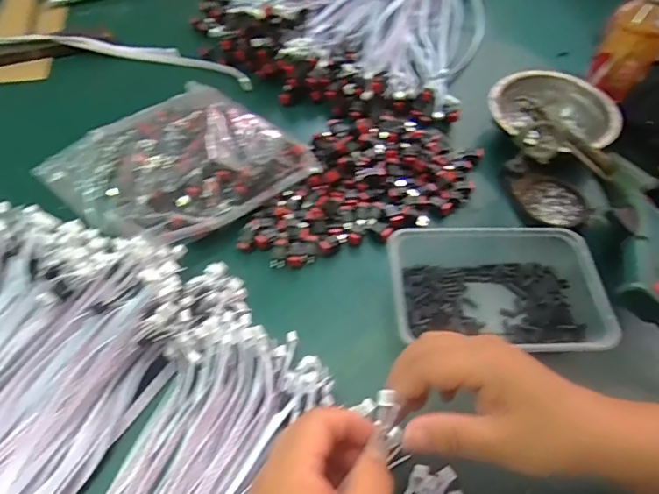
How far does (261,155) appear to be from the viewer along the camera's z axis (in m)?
0.457

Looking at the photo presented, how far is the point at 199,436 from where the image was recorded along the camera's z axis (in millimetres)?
328

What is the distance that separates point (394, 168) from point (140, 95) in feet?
1.102

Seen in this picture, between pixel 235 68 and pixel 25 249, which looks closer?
pixel 25 249

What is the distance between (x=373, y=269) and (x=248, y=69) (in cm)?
31.1

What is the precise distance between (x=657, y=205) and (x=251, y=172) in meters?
0.351

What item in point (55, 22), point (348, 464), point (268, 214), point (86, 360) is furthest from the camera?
point (55, 22)

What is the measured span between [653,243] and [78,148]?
0.518m

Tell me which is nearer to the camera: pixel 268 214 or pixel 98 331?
pixel 98 331

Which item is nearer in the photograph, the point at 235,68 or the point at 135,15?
the point at 235,68

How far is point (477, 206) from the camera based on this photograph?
482mm

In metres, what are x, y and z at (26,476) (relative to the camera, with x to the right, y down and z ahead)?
(-0.192, 0.146, 0.310)

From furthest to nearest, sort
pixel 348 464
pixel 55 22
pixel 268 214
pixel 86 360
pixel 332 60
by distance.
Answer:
pixel 55 22 > pixel 332 60 > pixel 268 214 > pixel 86 360 > pixel 348 464

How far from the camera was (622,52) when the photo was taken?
512mm

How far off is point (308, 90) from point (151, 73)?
0.201 m

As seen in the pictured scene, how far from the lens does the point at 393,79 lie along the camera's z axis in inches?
21.54

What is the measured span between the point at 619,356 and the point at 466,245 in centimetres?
14.2

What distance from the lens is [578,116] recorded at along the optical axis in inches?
20.14

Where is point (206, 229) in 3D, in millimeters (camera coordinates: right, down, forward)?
(-109, -16, 433)

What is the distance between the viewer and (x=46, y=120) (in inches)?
23.05

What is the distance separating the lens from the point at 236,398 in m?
0.344

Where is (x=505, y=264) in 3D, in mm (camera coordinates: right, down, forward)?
(154, 16, 429)

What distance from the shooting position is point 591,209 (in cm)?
46.4
